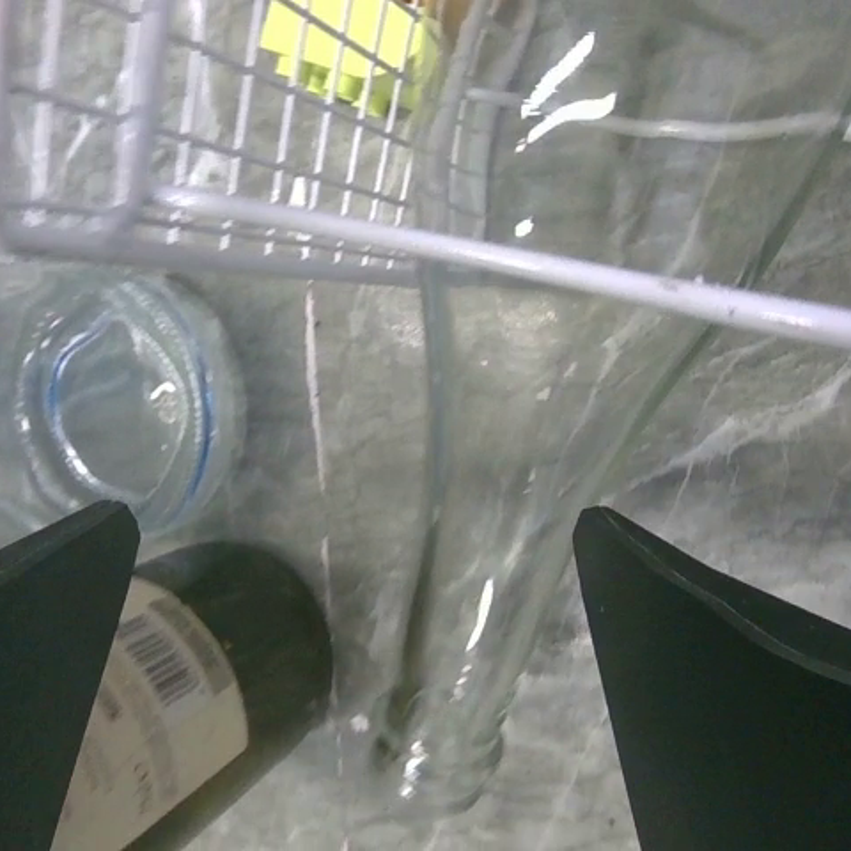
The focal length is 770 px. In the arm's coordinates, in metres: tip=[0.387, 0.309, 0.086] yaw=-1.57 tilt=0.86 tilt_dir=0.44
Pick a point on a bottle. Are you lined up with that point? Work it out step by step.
Bottle: at (211, 701)
Going straight down, the gripper lands at: (484, 459)
Error right in the picture ≈ -0.049 m
Error up in the picture ≈ -0.056 m
Picture right, in the arm's axes = (cos(yaw), sin(yaw)) = (cos(-1.57), sin(-1.57)) = (0.001, -1.000)
Picture up, in the arm's axes = (-sin(yaw), cos(yaw)) = (1.000, 0.001)
Move = error right * picture right + error up * picture up = -0.049 * (0.001, -1.000) + (-0.056) * (1.000, 0.001) = (-0.056, 0.049) m
New position = tip + move = (0.387, 0.309) + (-0.056, 0.049) = (0.331, 0.358) m
Distance to move = sqrt((-0.056)^2 + 0.049^2) = 0.074 m
Lined up (within 0.02 m)? 0.074 >= 0.02, so no
